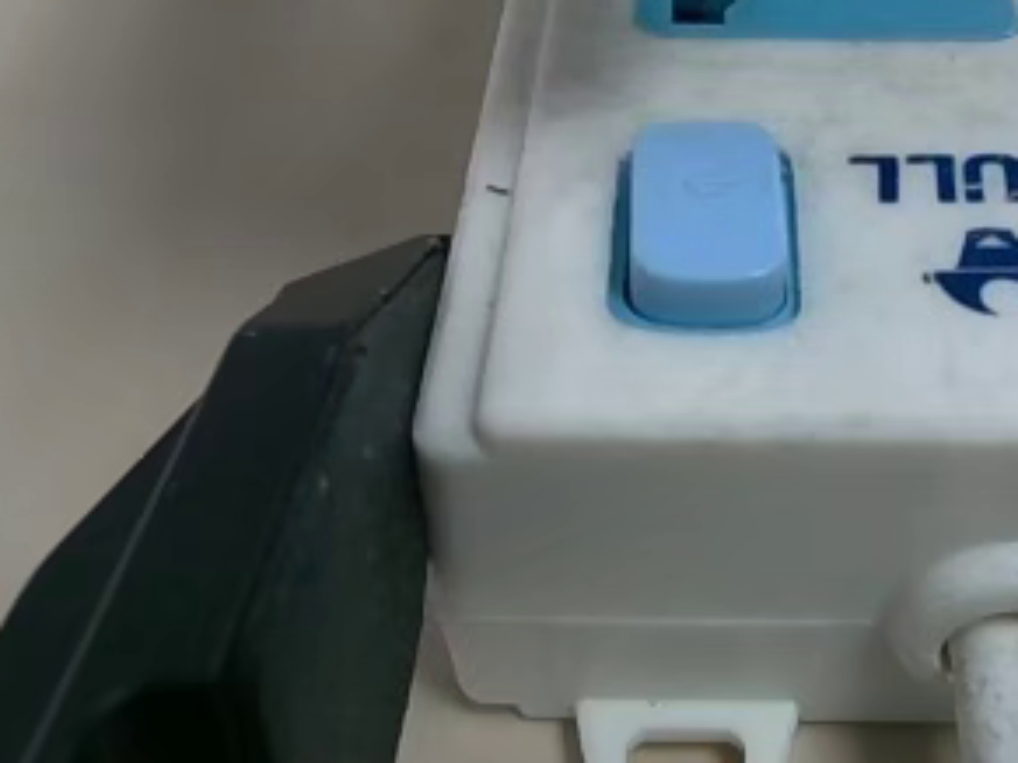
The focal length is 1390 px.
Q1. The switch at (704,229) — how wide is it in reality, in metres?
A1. About 0.012 m across.

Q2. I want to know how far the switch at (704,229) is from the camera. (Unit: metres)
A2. Around 0.093 m.

